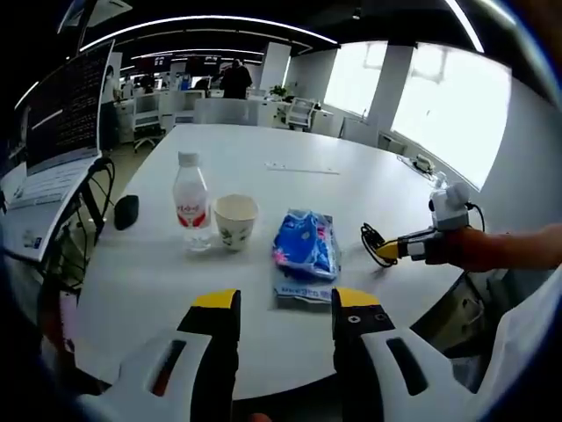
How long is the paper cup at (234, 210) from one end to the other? 3.6 inches
